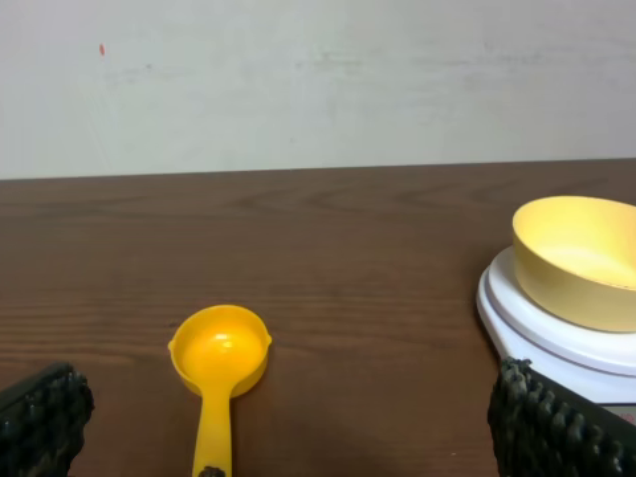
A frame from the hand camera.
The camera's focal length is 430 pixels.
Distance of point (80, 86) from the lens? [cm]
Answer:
Along the camera's viewing axis, point (80, 86) is 53.9 cm out.
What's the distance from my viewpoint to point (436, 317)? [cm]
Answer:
Point (436, 317) appears at a camera distance of 34.2 cm.
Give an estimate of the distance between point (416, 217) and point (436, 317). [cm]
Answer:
Taking depth into account, point (416, 217) and point (436, 317) are 15.8 cm apart.
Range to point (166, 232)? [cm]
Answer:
In this image, the depth of point (166, 232) is roughly 44.4 cm.
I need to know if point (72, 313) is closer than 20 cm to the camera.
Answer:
no
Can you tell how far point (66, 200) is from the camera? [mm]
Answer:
From where the picture was taken, point (66, 200) is about 504 mm away.
